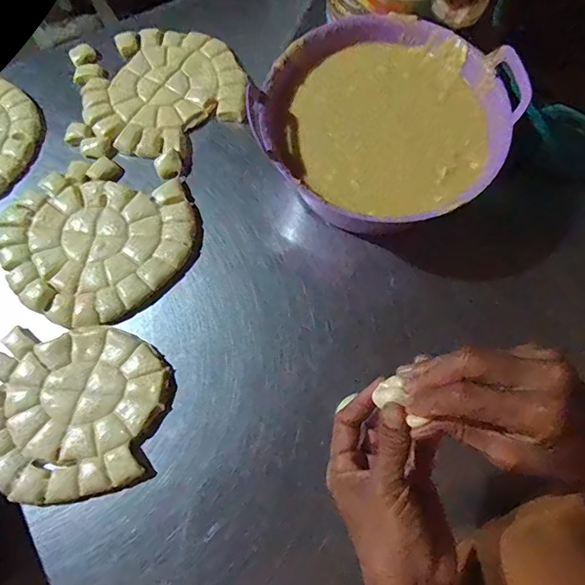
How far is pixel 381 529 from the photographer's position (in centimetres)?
28.5

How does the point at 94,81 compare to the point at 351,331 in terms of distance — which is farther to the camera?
the point at 94,81

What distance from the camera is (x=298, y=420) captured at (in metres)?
0.503

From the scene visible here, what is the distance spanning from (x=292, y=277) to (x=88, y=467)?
318mm

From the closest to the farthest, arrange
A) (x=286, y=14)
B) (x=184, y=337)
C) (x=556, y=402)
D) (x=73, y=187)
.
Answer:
(x=556, y=402)
(x=184, y=337)
(x=73, y=187)
(x=286, y=14)

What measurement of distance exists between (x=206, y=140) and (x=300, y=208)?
0.173 m

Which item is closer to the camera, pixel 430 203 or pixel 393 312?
pixel 430 203

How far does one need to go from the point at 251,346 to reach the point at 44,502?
0.273m

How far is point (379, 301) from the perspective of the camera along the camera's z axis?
55.4 centimetres

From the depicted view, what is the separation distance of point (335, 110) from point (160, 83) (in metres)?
0.287

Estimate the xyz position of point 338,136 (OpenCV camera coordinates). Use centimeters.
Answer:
(5.5, -18.8, 53.0)

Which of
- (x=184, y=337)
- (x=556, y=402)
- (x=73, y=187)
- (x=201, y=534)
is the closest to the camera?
(x=556, y=402)

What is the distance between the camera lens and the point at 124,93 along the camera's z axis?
643 millimetres

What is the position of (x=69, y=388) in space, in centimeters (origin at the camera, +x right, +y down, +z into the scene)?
(-25.9, 11.1, 50.9)

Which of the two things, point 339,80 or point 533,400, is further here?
point 339,80

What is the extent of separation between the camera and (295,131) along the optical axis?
52.8cm

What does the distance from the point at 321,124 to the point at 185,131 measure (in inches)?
8.40

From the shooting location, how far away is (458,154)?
0.519 m

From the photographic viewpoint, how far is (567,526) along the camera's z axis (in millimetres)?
312

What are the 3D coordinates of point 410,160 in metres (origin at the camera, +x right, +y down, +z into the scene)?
(0.140, -0.157, 0.520)

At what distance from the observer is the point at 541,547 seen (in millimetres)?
309

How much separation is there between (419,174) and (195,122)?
1.085ft

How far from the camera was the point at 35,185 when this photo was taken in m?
0.603
